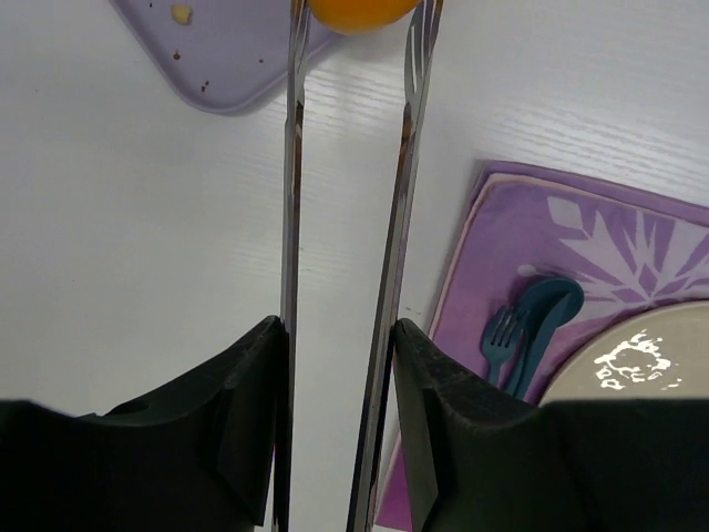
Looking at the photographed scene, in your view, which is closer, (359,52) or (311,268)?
(359,52)

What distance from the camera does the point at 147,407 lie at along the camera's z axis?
2.73 inches

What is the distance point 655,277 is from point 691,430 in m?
0.284

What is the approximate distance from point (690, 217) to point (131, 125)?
0.346 metres

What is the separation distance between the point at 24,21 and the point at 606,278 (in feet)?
1.260

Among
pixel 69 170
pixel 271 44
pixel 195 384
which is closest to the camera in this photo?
pixel 195 384

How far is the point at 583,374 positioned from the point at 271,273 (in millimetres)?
218

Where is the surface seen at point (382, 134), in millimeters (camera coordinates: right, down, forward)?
(15, -82, 259)

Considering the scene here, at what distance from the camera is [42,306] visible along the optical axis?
31.3cm

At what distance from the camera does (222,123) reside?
26.4 centimetres

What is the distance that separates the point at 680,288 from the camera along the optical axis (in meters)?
0.266

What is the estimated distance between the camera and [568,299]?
270 mm

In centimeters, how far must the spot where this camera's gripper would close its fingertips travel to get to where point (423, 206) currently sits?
14.2

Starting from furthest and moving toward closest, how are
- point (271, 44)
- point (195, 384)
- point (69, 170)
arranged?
1. point (69, 170)
2. point (271, 44)
3. point (195, 384)

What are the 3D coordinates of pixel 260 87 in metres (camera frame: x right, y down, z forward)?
(-0.057, -0.109, 0.254)

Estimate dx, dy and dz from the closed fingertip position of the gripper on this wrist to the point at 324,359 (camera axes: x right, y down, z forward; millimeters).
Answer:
(-18, 46, 160)

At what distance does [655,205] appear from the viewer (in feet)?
0.837

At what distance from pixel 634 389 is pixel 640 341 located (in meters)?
0.036

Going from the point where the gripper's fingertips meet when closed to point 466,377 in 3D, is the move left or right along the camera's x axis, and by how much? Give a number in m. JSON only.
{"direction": "right", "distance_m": 0.028}

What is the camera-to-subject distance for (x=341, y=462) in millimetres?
336

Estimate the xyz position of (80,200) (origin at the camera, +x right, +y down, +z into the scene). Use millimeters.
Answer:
(-185, -48, 286)

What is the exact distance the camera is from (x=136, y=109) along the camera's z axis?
0.265 m

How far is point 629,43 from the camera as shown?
234mm

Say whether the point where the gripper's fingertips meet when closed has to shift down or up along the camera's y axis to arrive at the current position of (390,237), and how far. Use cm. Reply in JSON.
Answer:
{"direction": "up", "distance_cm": 3.8}

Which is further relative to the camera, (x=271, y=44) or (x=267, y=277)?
(x=267, y=277)

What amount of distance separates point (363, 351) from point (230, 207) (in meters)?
0.133
